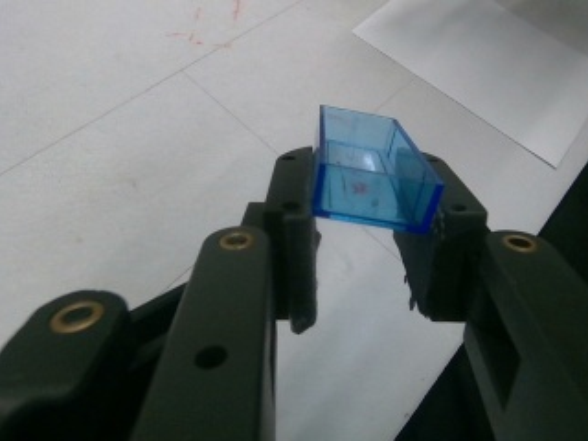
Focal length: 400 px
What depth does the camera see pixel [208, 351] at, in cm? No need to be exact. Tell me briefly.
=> Relative to the camera, pixel [208, 351] sits at a depth of 6 cm.
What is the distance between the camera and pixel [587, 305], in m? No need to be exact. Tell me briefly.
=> Relative to the camera, pixel [587, 305] sits at a depth of 0.06 m.
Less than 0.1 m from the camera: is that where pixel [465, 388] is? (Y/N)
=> N
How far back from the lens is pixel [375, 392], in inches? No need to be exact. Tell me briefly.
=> From where the picture was taken, pixel [375, 392] is about 6 in away.
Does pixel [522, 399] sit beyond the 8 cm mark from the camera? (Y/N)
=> N
